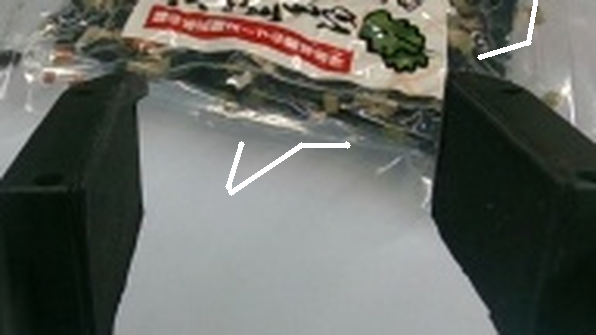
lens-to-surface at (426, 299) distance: 21.0 cm
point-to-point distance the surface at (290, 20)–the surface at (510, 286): 18.2 cm
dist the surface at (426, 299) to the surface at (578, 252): 13.0 cm
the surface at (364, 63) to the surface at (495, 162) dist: 15.7 cm
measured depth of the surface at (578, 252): 8.3 cm
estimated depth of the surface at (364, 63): 24.8 cm
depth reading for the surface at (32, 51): 23.2 cm
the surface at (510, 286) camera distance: 9.2 cm
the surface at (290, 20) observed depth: 25.6 cm
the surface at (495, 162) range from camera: 9.5 cm
